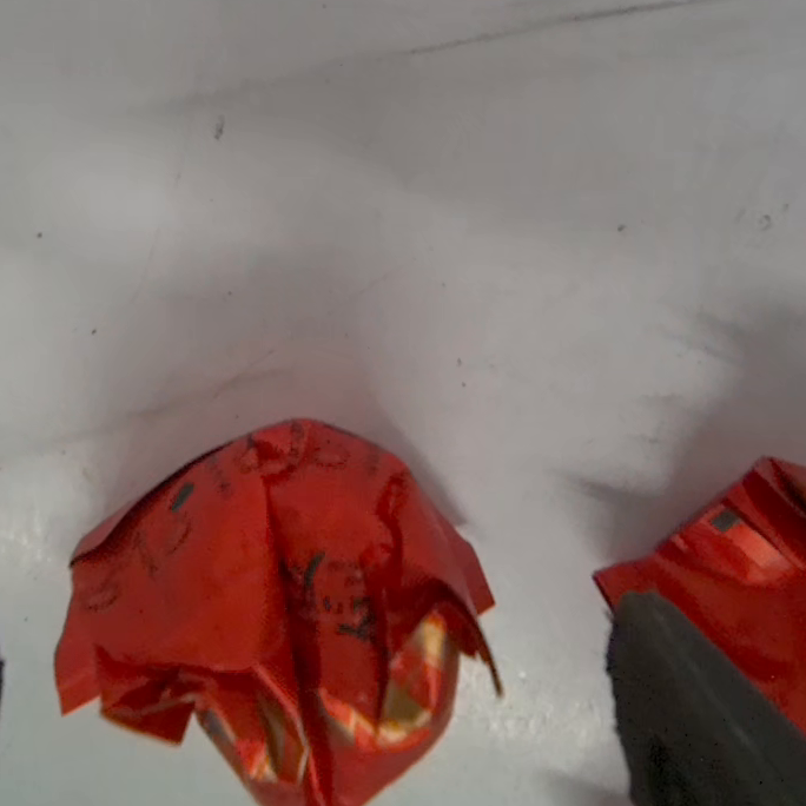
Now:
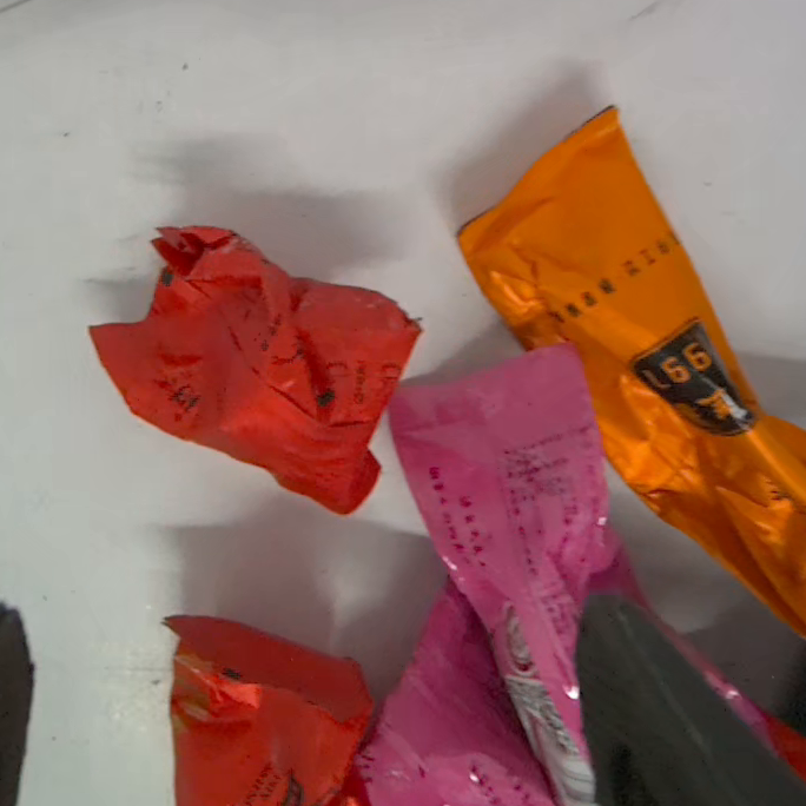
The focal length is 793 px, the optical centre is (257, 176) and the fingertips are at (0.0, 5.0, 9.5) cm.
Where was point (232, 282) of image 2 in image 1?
out of view
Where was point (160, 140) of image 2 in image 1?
[745, 286]
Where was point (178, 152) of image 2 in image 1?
[757, 321]
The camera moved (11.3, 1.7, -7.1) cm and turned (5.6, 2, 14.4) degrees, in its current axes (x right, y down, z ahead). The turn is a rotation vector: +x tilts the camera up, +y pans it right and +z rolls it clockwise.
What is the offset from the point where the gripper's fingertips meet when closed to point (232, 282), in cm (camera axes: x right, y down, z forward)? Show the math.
In image 1: out of view, so can't triangulate
Depth: about 18.9 cm
Right of the camera = (x - centre x) * depth / focal length = (232 - 257) * 18.9 / 793 = -0.6 cm
Down from the camera = (y - centre y) * depth / focal length = (282 - 176) * 18.9 / 793 = 2.5 cm
From the fingertips = (right, down, depth) - fingertips = (-0.6, 2.5, 18.9) - (0.0, 5.0, 9.5) = (-0.6, -2.5, 9.4) cm
Would the fingertips close on that exact spot? no
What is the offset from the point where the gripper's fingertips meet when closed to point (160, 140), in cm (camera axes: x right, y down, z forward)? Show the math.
In image 1: (745, 286)
Lens distortion: small
Corrected for the turn = (745, 286) rotated by (-5.6, -2, -14.4) degrees = (734, 241)
Shift in x = 734 - 160 = 574 px
Pixels from centre = 734 - 257 = 477 px
Depth = (focal length * move right - pixels from centre * move ahead) / shift = (793 * 11.3 - 477 * (-7.1)) / 574 = (8960.9 - (-3386.7)) / 574 = 12347.6 / 574 = 21.5 cm
Right of the camera = (x - centre x) * depth / focal length = (160 - 257) * 21.5 / 793 = -2.6 cm
Down from the camera = (y - centre y) * depth / focal length = (140 - 176) * 21.5 / 793 = -1.0 cm
From the fingertips = (right, down, depth) - fingertips = (-2.6, -1.0, 21.5) - (0.0, 5.0, 9.5) = (-2.6, -6.0, 12.0) cm
Would the fingertips close on that exact spot? no
